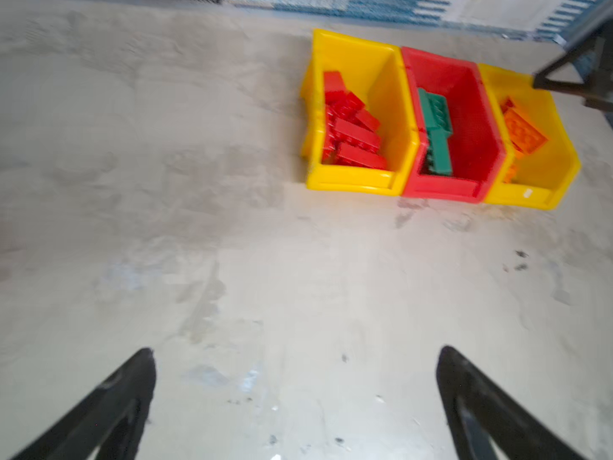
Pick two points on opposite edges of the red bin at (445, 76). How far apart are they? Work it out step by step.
True span ≈ 18.1 cm
Edges: (453, 59), (453, 200)
Apparent span = 200 − 59 = 141 px
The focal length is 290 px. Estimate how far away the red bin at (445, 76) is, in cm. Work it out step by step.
Distance = focal length × true span / apparent span = 290 × 18.1 / 141 = 37.2 cm
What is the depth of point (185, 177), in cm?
32.8
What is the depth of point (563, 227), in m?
0.434
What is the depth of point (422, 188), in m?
0.349
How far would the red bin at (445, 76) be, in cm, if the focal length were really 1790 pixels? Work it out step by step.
Distance = focal length × true span / apparent span = 1790 × 18.1 / 141 = 229.8 cm
